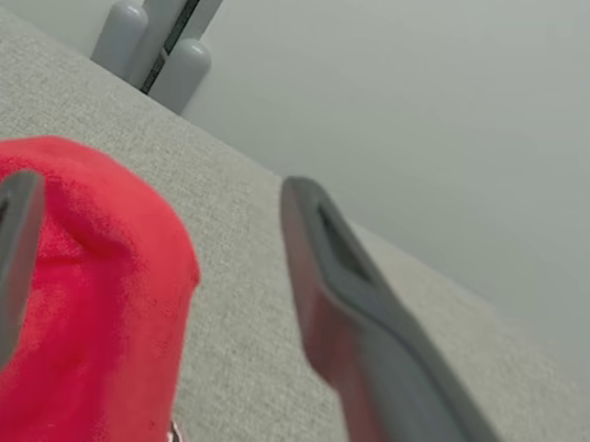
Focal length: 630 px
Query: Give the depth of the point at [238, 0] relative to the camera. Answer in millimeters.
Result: 542 mm
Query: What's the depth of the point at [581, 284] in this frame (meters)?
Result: 0.658 m
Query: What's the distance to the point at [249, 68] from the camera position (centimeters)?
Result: 58.5 cm
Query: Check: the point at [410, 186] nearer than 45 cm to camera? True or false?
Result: False
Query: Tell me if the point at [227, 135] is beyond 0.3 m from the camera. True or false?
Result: True
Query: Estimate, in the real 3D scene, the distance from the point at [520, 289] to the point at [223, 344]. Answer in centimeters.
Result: 50.3 cm
